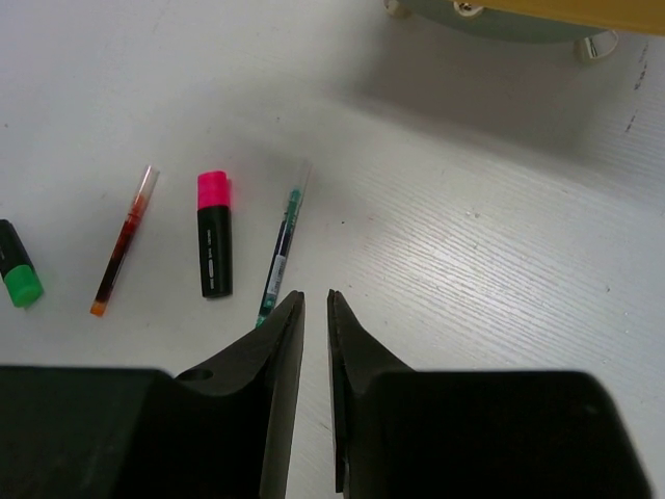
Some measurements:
Tell me the sideways offset of the pink-capped highlighter relative to the end effector. Measure in m. A rough figure will do.
Answer: 0.09 metres left
In this image, how far are the gripper's fingertips from the green cap? Measure in m. A rough figure will do.
Answer: around 0.36 metres
Quick check: fingertips to the pink-capped highlighter, along the approach axis, how far? Measure in m. A rough figure will do.
Answer: around 0.12 metres
